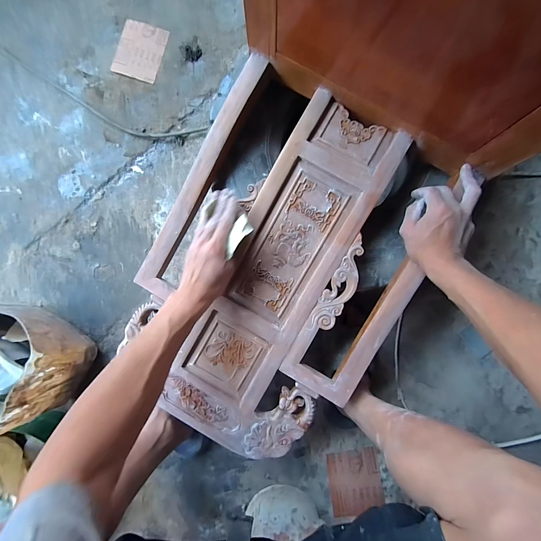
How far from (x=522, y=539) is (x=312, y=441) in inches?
19.07

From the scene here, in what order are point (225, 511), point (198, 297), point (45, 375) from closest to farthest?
point (198, 297) < point (45, 375) < point (225, 511)

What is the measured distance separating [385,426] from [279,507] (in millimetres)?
311

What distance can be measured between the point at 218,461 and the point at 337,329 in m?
0.398

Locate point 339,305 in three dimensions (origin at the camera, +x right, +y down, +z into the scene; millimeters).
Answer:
(115, 59, 463)

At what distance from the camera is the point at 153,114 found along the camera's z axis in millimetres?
674

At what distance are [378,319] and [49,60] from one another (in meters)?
0.951

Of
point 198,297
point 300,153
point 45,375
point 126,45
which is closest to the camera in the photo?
point 198,297

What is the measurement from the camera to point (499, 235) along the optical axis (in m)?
0.633

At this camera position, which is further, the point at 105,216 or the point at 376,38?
the point at 105,216

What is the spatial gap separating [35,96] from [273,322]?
0.798m

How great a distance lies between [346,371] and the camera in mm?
468

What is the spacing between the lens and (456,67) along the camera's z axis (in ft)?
1.586

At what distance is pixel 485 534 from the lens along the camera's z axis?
207mm

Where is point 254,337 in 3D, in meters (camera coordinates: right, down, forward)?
(-0.029, 0.117, 0.483)

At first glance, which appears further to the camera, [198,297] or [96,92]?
[96,92]

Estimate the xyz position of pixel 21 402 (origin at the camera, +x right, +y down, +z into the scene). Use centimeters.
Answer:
(-42.3, 22.4, 46.2)

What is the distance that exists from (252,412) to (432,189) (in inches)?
18.40

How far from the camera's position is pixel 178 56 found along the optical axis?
0.674 metres

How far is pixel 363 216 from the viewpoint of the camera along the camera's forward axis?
17.36 inches

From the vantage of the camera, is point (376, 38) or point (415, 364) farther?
point (415, 364)

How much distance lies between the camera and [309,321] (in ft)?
1.537

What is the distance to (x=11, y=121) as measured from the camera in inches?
26.10
